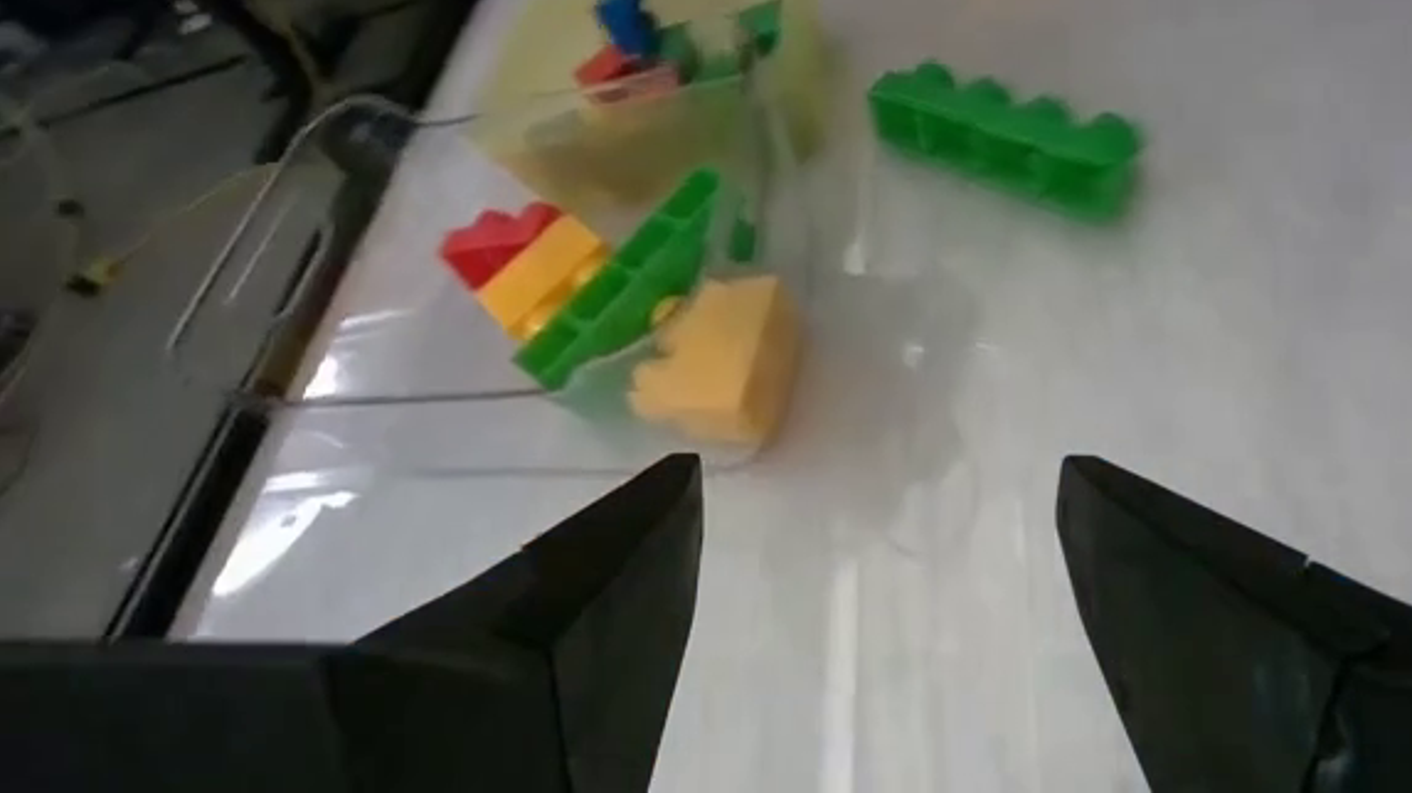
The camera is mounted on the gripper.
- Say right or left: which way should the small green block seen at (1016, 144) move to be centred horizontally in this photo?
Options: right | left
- left
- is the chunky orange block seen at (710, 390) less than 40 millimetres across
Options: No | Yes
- No
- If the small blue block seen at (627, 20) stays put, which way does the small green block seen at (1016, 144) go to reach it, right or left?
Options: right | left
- left
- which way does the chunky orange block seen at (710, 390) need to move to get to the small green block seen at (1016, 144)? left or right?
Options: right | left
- right
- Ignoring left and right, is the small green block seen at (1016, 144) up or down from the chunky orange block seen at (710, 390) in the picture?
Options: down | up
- up
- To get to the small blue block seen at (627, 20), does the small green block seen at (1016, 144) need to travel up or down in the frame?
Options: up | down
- up
